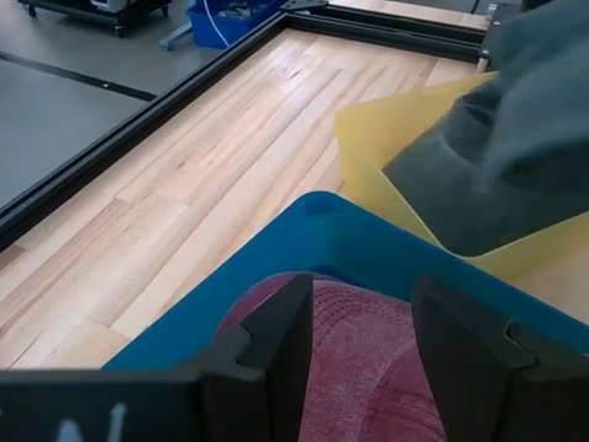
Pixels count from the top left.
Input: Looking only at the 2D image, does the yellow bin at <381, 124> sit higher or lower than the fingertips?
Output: higher
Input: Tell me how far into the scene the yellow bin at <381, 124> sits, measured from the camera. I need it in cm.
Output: 39.1
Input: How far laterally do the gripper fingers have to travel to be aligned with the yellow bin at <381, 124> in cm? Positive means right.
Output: +4.0
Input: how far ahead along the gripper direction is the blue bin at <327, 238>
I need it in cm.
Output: 18.5
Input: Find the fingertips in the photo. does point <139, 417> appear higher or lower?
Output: lower
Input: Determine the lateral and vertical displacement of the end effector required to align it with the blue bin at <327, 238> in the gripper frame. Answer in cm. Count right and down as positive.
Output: -1.2, +5.7
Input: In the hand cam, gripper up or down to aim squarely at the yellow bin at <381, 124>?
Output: up
